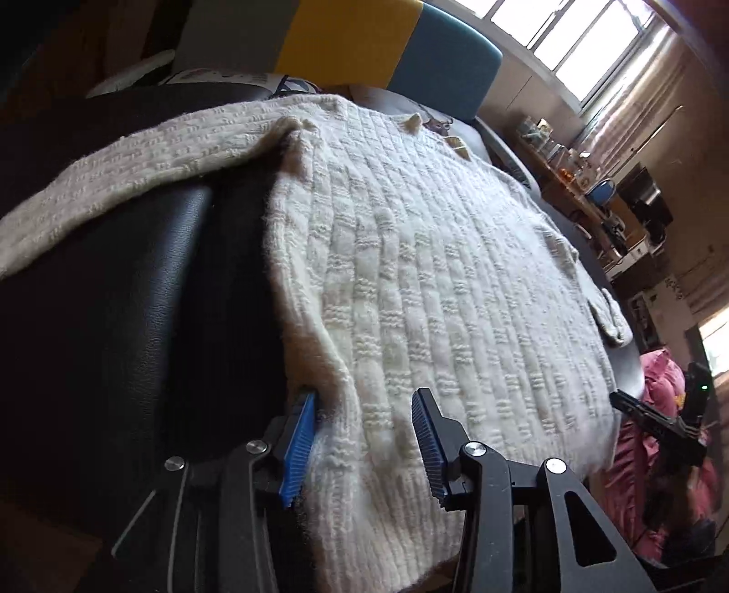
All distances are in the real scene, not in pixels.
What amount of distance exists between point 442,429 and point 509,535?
0.161 ft

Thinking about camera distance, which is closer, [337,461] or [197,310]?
[337,461]

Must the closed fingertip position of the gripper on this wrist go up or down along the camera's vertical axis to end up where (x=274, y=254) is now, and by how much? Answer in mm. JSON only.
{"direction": "up", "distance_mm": 68}

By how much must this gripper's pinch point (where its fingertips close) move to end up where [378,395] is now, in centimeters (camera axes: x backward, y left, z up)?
(-0.1, -0.7, -0.2)

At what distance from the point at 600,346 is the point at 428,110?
2.715 ft

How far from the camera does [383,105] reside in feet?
2.11

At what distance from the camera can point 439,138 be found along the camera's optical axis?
385mm

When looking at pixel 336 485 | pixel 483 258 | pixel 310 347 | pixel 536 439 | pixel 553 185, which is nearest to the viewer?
pixel 336 485

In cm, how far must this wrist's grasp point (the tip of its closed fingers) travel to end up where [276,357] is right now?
4.7

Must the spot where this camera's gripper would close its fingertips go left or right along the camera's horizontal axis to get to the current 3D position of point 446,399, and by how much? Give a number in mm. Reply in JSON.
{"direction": "right", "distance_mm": 46}

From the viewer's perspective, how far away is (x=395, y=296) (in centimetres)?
16.5

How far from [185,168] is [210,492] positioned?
0.22m

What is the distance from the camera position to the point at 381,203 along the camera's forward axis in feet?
0.68

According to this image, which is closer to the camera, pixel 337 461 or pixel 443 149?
pixel 337 461

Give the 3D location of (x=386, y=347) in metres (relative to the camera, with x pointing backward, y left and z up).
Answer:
(-0.147, -0.012, -0.015)

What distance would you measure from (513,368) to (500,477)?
5.34 inches

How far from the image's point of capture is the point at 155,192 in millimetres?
154

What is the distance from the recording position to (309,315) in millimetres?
124

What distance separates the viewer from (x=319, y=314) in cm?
13.0

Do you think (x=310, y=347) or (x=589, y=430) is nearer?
(x=310, y=347)

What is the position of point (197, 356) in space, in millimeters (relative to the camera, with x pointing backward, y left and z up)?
(-126, 86, -19)

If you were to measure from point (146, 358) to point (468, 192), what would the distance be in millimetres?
359

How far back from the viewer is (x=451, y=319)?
0.17 meters

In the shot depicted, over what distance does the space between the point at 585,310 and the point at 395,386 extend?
336 mm

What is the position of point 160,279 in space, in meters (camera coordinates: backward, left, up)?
(-0.134, 0.121, 0.024)

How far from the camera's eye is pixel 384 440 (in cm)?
12.1

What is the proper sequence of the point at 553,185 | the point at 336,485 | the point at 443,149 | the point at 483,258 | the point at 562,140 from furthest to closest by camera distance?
the point at 562,140
the point at 553,185
the point at 443,149
the point at 483,258
the point at 336,485
